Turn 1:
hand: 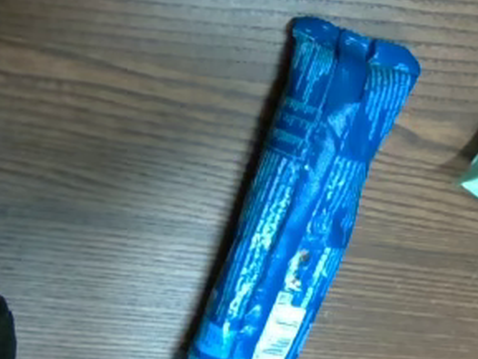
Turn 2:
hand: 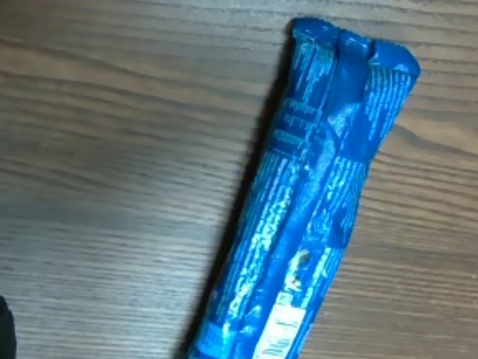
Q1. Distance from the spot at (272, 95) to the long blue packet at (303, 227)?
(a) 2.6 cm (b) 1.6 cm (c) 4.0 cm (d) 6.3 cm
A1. (d)

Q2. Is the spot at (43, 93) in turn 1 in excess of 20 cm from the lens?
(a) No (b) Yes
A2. (b)

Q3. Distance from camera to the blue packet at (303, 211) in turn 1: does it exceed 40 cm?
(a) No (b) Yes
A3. (a)

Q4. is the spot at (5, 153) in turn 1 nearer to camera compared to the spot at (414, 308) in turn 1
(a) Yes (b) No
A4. (a)

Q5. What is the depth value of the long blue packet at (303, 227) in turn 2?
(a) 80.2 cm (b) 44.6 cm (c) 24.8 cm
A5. (c)

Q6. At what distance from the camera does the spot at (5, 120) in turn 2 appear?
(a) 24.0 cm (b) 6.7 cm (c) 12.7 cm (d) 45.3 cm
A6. (a)

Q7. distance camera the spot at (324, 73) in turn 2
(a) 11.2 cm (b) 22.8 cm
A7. (b)

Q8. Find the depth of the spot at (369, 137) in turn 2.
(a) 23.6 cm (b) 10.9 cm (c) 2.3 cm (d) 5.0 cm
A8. (a)

